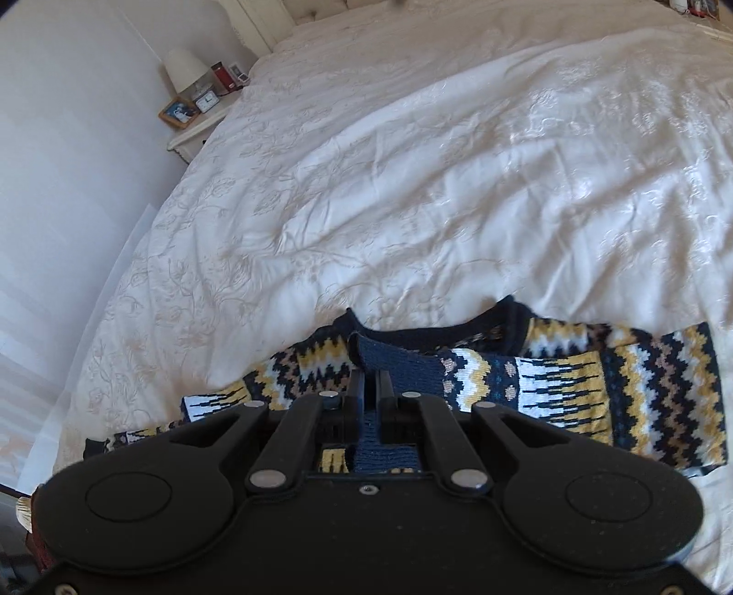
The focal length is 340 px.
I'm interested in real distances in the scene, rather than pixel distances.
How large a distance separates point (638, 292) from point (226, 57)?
1.94 m

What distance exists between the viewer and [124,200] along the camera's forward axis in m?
1.22

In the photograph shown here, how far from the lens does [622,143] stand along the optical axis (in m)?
0.35

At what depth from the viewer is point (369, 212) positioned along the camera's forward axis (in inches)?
17.20

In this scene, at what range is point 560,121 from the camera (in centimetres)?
39.9

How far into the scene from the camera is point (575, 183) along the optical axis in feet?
1.09

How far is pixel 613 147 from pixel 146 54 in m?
2.10

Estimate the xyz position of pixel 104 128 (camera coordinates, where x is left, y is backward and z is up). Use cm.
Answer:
(121.8, -106.4, 77.8)

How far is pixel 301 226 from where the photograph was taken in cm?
46.1

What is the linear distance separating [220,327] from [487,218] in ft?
1.21

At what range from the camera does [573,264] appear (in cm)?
29.6

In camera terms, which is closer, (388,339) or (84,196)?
(388,339)

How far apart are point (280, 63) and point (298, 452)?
50.27 inches

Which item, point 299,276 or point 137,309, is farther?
point 137,309

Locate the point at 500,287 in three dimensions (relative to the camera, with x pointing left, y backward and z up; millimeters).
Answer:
(-130, -325, 11)

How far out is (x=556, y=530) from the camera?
3.9 cm

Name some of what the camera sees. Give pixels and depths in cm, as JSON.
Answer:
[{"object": "lamp", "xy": [186, 69], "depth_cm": 119.7}, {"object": "white nightstand", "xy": [195, 135], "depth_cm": 137.5}]

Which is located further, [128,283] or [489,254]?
[128,283]
